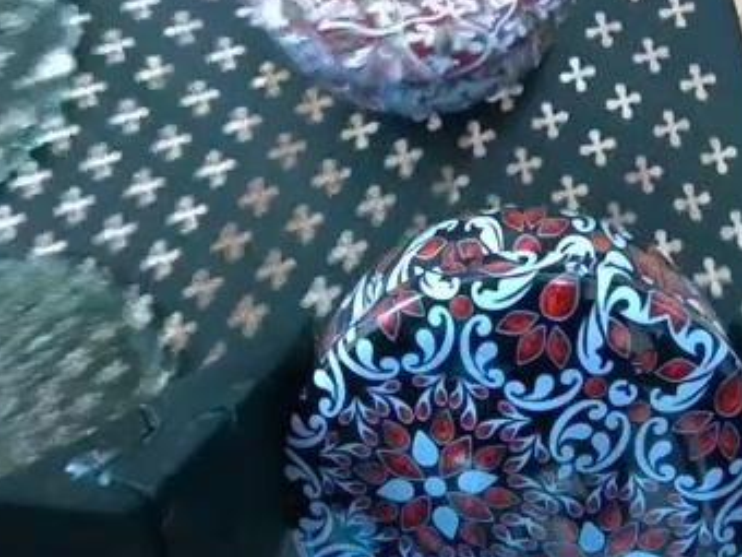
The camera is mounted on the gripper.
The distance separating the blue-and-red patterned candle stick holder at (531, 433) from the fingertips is 3cm.
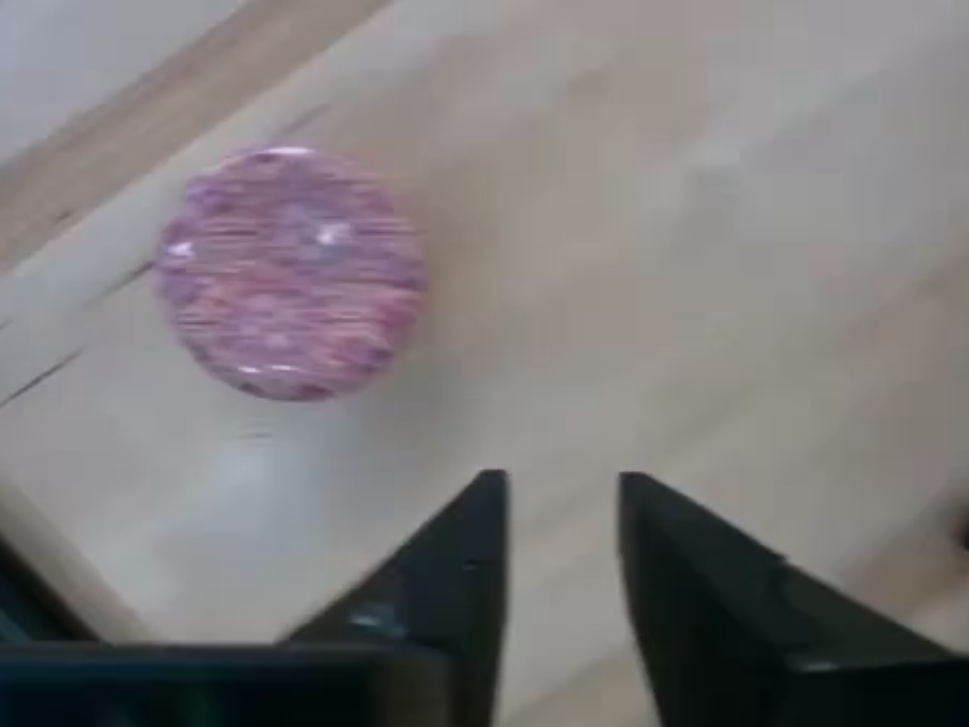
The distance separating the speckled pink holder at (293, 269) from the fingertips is 10cm.
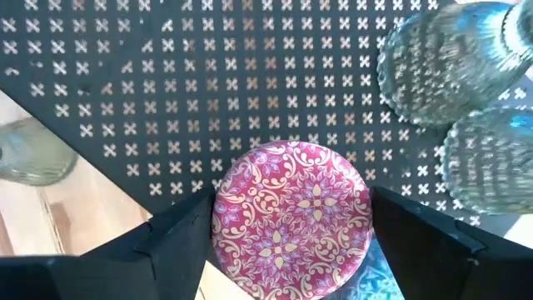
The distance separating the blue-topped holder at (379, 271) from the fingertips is 5cm.
